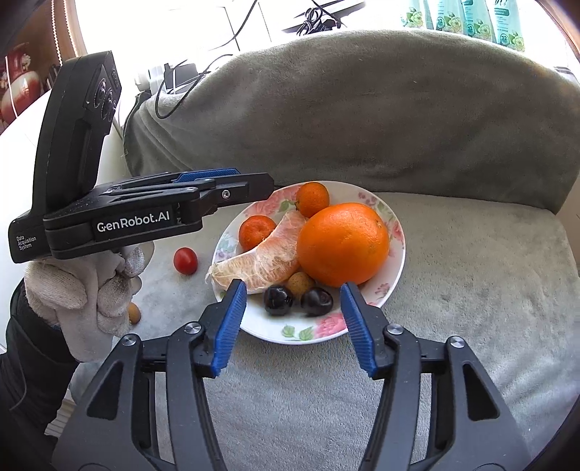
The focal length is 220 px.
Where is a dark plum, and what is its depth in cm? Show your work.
Position in the image: (278, 298)
Opposite edges: (263, 300), (293, 300)
Apparent span = 293 - 263 = 30 px
Physical span ≈ 2.3 cm
Distance from the camera = focal length * physical span / apparent span = 220 * 2.3 / 30 = 16.9 cm
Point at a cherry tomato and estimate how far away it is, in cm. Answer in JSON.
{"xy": [184, 259], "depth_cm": 23.5}
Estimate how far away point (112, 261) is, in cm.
10.0
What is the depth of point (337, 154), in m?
0.251
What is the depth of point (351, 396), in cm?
12.1
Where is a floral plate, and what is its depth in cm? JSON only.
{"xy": [293, 329], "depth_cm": 15.0}
